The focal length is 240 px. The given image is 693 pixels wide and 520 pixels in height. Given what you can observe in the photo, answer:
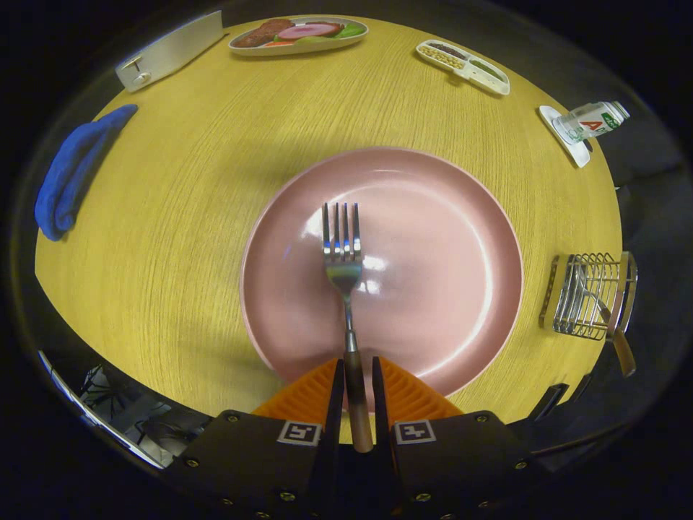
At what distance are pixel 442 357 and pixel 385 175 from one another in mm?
163

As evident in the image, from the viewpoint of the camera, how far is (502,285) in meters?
0.160

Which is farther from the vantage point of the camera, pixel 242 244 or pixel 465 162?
pixel 465 162

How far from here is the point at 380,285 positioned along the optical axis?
161mm

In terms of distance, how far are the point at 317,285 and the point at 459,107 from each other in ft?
0.875

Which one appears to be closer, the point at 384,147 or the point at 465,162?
the point at 384,147

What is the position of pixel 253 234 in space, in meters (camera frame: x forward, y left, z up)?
(0.128, 0.054, 0.017)

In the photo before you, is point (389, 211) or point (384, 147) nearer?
point (384, 147)

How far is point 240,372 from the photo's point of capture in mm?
149

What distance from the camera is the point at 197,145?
0.523 ft

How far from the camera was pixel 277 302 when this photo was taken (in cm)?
14.8

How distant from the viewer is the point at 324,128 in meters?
0.172

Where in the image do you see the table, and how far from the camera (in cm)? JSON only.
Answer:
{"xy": [196, 217], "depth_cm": 15.6}

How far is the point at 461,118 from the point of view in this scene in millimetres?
190

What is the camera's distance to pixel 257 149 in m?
0.164

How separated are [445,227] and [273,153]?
0.493 ft

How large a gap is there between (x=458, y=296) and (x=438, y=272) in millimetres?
28

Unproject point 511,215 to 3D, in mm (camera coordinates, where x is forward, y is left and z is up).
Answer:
(191, -163, 53)
